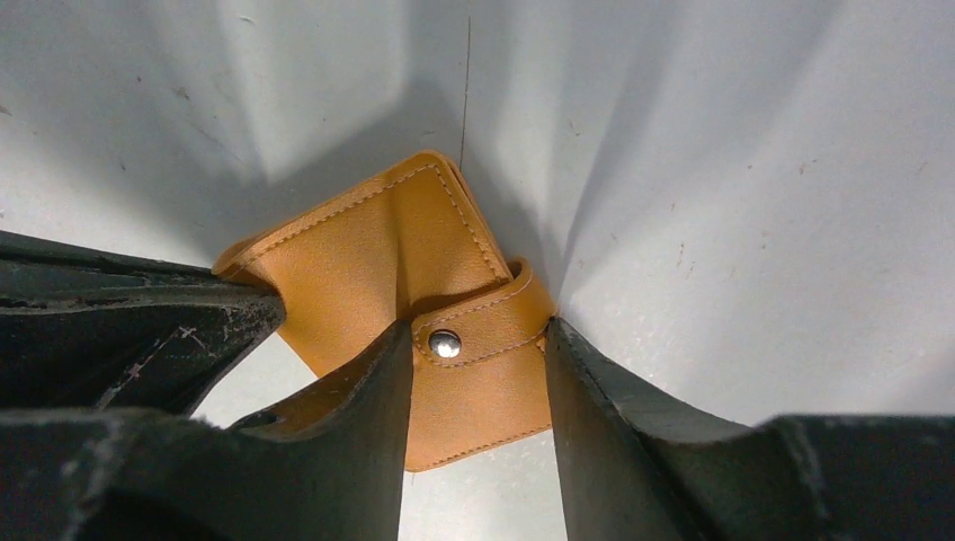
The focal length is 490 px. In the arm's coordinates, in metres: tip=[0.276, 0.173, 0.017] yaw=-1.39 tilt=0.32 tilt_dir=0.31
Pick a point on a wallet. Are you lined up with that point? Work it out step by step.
Wallet: at (386, 258)
Going straight down, the gripper lands at: (479, 328)
Error right in the picture ≈ -0.025 m
Error up in the picture ≈ 0.027 m
Picture right, in the arm's axes = (cos(yaw), sin(yaw)) = (cos(-1.39), sin(-1.39)) = (0.180, -0.984)
Picture up, in the arm's axes = (-sin(yaw), cos(yaw)) = (0.984, 0.180)
Move = error right × picture right + error up × picture up = -0.025 × (0.180, -0.984) + 0.027 × (0.984, 0.180) = (0.022, 0.029) m
Goal = tip + move = (0.276, 0.173) + (0.022, 0.029) = (0.298, 0.202) m
Length of the move = √(0.022² + 0.029²) = 0.036 m
Lined up (within 0.02 m)? 0.036 ≥ 0.02, so no
